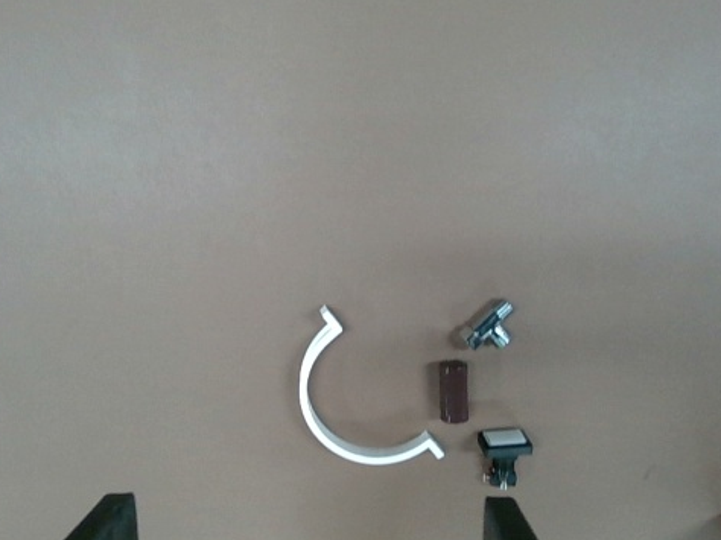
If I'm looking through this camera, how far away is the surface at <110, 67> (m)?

Around 0.556 m

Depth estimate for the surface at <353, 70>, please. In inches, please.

Around 22.6 in

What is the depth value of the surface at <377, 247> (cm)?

Around 59.8 cm

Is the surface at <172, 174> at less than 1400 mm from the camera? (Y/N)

Y

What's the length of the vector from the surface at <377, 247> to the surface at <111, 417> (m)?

Around 0.328 m

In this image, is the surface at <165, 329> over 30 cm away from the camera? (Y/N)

Y

